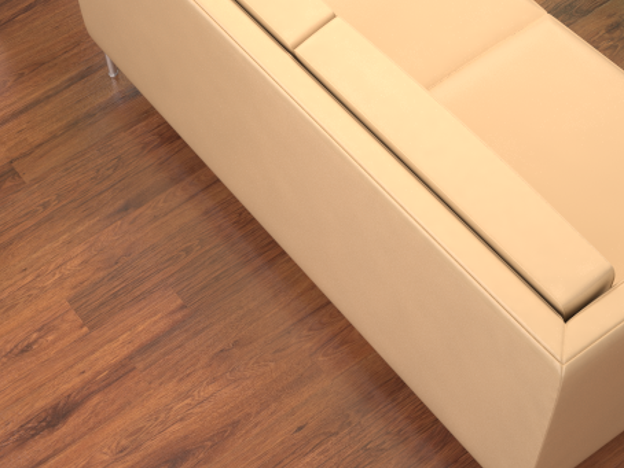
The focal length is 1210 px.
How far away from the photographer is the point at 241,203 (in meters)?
3.33

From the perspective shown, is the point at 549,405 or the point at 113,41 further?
the point at 113,41

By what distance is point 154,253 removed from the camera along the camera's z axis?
3.24 metres

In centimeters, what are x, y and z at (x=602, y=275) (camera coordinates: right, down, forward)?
(51, 8, 220)

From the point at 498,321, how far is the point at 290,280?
1.04 metres

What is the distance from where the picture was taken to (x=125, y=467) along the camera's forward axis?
289cm

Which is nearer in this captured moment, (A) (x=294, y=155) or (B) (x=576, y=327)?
(B) (x=576, y=327)

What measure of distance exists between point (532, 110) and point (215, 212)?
897mm

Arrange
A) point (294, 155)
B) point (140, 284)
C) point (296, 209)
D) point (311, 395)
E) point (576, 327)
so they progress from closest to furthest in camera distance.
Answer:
1. point (576, 327)
2. point (294, 155)
3. point (296, 209)
4. point (311, 395)
5. point (140, 284)

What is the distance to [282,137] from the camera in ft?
8.60

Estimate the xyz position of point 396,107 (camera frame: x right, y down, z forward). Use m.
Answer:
(0.16, -0.25, 2.43)

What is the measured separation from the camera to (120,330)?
10.2 ft

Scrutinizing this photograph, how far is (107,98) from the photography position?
3.56m

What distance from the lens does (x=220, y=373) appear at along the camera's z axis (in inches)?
119

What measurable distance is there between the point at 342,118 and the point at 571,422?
741 millimetres

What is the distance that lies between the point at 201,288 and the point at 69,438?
1.74 feet

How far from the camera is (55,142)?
347 cm

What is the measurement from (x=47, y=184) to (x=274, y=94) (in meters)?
1.09

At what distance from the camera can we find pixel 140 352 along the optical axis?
3.07 metres

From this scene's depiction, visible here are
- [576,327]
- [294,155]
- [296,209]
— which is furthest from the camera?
[296,209]

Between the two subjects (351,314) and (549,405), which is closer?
(549,405)

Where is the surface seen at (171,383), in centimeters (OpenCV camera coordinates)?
(-35, 38, 302)

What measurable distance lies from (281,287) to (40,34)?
1.19 metres
